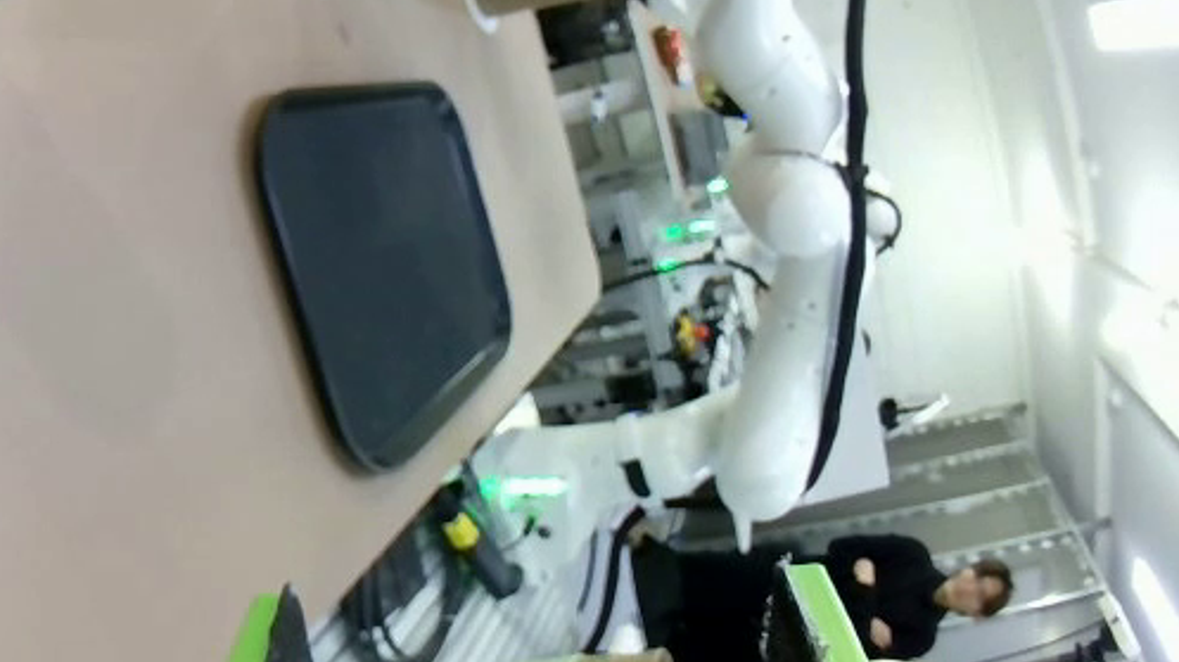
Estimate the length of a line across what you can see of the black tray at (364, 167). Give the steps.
True size ≈ 26.4 cm
Edges: (340, 88), (437, 427)
Size in the image = √((437 - 340)² + (427 - 88)²) = 353 px
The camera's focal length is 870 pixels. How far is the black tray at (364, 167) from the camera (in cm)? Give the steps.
Distance from the camera = focal length × true size / size in the image = 870 × 26.4 / 353 = 65.1 cm
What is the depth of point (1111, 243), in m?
3.18
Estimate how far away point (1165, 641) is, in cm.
264.1
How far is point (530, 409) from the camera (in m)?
1.22
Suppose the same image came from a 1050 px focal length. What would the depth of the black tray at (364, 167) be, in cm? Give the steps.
Distance from the camera = focal length × true size / size in the image = 1050 × 26.4 / 353 = 78.5 cm
